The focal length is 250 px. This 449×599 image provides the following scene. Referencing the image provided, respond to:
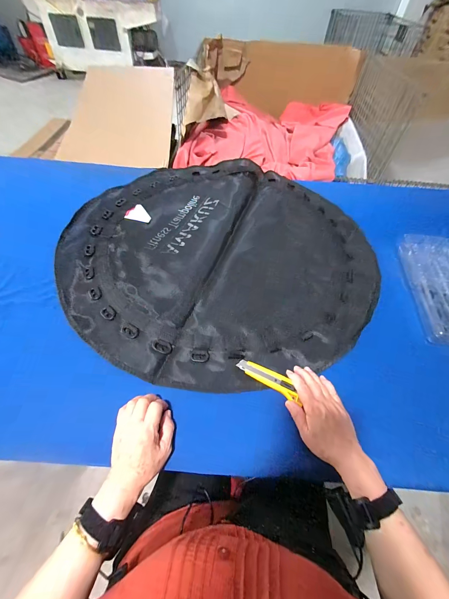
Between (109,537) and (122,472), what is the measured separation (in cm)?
7.6

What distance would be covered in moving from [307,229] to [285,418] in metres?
0.586

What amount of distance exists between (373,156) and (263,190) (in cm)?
110.7

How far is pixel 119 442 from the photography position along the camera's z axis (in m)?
0.407

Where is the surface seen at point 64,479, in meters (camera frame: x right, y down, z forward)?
(-0.713, 0.807, 1.118)

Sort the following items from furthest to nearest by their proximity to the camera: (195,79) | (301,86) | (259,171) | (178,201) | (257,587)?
(301,86)
(195,79)
(259,171)
(178,201)
(257,587)

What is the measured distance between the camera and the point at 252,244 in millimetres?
757

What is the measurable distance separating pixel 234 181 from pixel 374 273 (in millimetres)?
600

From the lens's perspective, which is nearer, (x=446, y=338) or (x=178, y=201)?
(x=446, y=338)

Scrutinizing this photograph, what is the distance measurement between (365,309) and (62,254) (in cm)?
80.1

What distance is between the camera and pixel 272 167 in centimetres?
152.8

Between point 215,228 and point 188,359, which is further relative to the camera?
point 215,228

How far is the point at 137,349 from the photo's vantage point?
1.768 ft

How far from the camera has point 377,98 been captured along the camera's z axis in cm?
197.6

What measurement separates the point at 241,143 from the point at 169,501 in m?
1.876

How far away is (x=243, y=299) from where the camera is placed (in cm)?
64.2

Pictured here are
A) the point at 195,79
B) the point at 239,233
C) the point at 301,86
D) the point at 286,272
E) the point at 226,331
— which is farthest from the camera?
the point at 301,86

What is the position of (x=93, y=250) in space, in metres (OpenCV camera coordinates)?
(-0.377, -0.142, 0.720)

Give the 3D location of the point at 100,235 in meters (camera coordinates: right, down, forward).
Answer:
(-0.377, -0.194, 0.758)

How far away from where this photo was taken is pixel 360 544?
0.378m

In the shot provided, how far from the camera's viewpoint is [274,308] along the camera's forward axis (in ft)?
2.083

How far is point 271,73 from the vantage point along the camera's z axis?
203.0 centimetres

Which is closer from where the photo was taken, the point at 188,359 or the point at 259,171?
the point at 188,359
